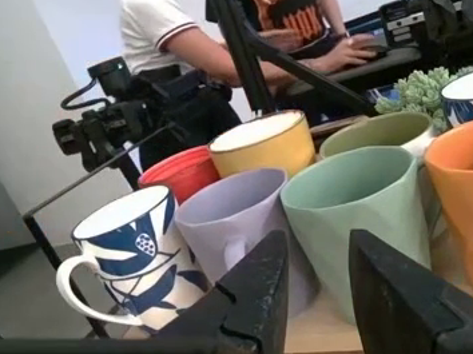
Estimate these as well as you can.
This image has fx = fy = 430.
<question>Compared with the jaws, is the teal mug at 361,205 on the left or the right?</question>
<answer>right</answer>
<question>Is the plant at 418,87 right of the gripper or left of it?</question>
<answer>right</answer>
<question>Suppose you drive the end effector forward by 0.29 m. Would you still come up short of the teal mug at 361,205? Answer yes or no.</question>
<answer>no</answer>
